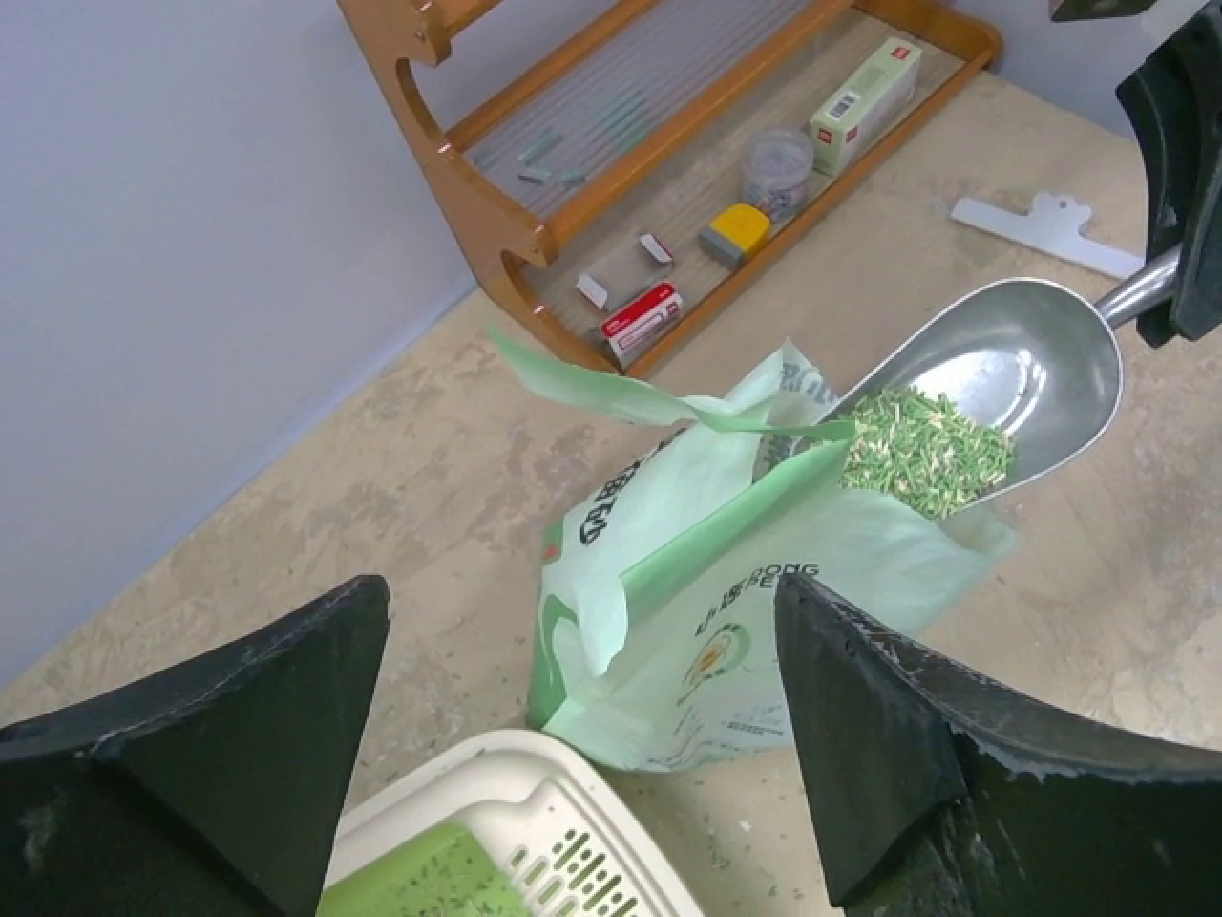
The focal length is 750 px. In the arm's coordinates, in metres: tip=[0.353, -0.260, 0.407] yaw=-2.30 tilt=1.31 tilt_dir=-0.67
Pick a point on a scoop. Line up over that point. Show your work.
Scoop: at (1024, 354)
Where the gripper would land: (697, 748)
Error right in the image ≈ 0.162 m
Error up in the image ≈ 0.146 m
Image right, in the arm's axes = (cos(yaw), sin(yaw)) = (cos(-2.30), sin(-2.30)) = (-0.666, -0.746)
Image up, in the arm's axes = (-sin(yaw), cos(yaw)) = (0.746, -0.666)
Move = error right × image right + error up × image up = 0.162 × (-0.666, -0.746) + 0.146 × (0.746, -0.666) = (0.001, -0.218) m
Target = tip + move = (0.353, -0.260) + (0.001, -0.218) = (0.354, -0.478) m
Length of the move = √(0.001² + (-0.218)²) = 0.218 m
Lined up already (within 0.02 m)? 0.218 ≥ 0.02, so no
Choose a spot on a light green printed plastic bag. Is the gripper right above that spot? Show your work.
Light green printed plastic bag: at (655, 677)
Where the gripper would land: (697, 748)
Error right in the image ≈ -0.006 m
Error up in the image ≈ 0.015 m
Image right, in the arm's axes = (cos(yaw), sin(yaw)) = (cos(-2.30), sin(-2.30)) = (-0.666, -0.746)
Image up, in the arm's axes = (-sin(yaw), cos(yaw)) = (0.746, -0.666)
Move = error right × image right + error up × image up = -0.006 × (-0.666, -0.746) + 0.015 × (0.746, -0.666) = (0.015, -0.006) m
Target = tip + move = (0.353, -0.260) + (0.015, -0.006) = (0.368, -0.266) m
Length of the move = √(0.015² + (-0.006)²) = 0.016 m
Lined up (within 0.02 m)? 0.016 < 0.02, so yes
